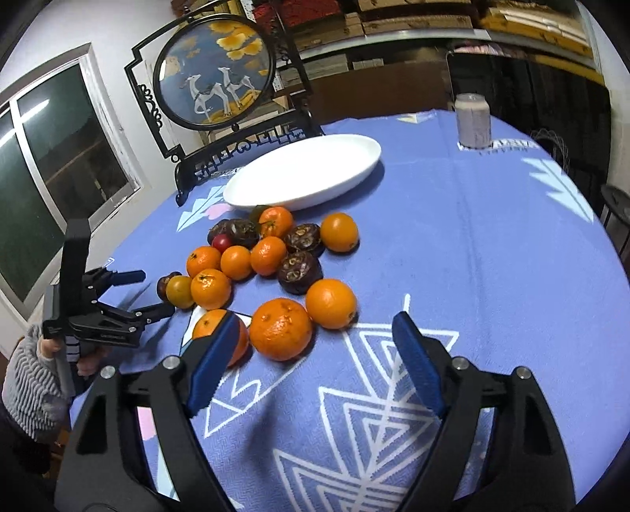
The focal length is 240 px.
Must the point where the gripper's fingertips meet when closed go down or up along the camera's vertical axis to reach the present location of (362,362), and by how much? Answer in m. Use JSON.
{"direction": "down", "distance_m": 0.037}

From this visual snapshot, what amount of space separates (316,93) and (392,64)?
17.17 inches

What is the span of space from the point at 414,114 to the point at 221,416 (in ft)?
2.295

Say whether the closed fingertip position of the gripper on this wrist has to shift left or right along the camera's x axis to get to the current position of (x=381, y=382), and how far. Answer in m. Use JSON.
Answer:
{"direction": "right", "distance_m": 0.039}

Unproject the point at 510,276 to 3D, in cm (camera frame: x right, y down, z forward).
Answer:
(15.4, 2.1, 14.5)

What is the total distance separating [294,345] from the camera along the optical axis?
14.9 cm

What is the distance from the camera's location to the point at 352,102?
1.050 metres

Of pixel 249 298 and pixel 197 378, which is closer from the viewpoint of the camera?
pixel 197 378

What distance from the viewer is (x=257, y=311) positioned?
0.542 feet

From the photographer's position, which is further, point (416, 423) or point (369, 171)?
point (369, 171)

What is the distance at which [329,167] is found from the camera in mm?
383

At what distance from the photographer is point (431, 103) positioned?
886 millimetres

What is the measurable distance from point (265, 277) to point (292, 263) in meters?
0.043

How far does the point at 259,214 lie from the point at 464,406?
0.834 feet

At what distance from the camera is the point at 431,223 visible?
221 millimetres

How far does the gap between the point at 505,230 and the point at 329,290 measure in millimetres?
179

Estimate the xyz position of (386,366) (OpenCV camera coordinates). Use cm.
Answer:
(4.5, 7.3, 13.6)

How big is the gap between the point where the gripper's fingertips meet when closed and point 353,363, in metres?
0.048

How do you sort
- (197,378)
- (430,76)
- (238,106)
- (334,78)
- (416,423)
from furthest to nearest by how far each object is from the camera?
(334,78) > (430,76) > (238,106) > (416,423) > (197,378)

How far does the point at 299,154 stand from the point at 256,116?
3.383ft

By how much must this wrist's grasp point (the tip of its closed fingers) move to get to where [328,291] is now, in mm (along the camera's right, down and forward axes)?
(8, -8, 32)

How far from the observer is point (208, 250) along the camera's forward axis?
253mm

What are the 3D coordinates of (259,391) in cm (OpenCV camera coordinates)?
(-3.9, 10.1, 14.7)

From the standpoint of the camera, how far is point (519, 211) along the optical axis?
0.184 meters

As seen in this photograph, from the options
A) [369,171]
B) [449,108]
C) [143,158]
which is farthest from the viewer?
[143,158]

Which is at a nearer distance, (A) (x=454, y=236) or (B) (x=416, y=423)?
(B) (x=416, y=423)

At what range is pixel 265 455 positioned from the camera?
107mm
